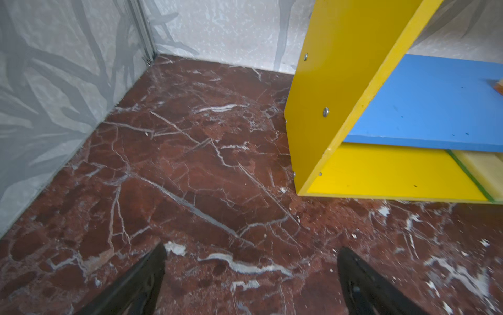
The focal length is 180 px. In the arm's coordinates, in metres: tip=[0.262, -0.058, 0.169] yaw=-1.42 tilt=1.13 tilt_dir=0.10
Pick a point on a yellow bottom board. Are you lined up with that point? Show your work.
Yellow bottom board: at (365, 171)
Where the gripper would land, going straight down: (235, 285)
Error right in the image ≈ 0.235 m
Error up in the image ≈ 0.162 m
Image right, in the arm's axes = (cos(yaw), sin(yaw)) = (cos(-1.42), sin(-1.42)) = (0.150, -0.989)
Image up, in the arm's axes = (-sin(yaw), cos(yaw)) = (0.989, 0.150)
Move = error right × image right + error up × image up = 0.235 × (0.150, -0.989) + 0.162 × (0.989, 0.150) = (0.195, -0.208) m
New position = tip + move = (0.262, -0.058) + (0.195, -0.208) = (0.457, -0.266) m
Distance to move = √(0.195² + (-0.208)²) = 0.285 m
Lined up (within 0.02 m)? 0.285 ≥ 0.02, so no
